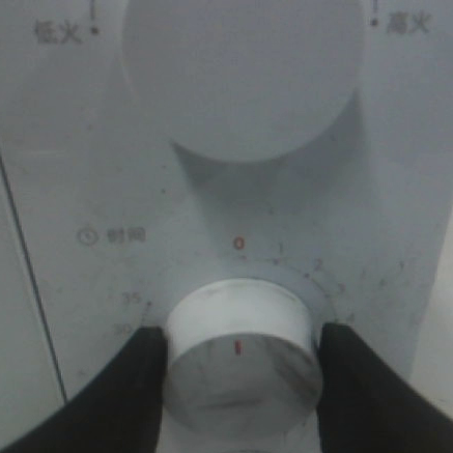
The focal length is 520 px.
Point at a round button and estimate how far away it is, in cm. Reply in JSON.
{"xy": [242, 80], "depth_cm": 7.9}
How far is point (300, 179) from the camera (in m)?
0.108
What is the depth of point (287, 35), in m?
0.076
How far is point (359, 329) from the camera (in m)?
0.132
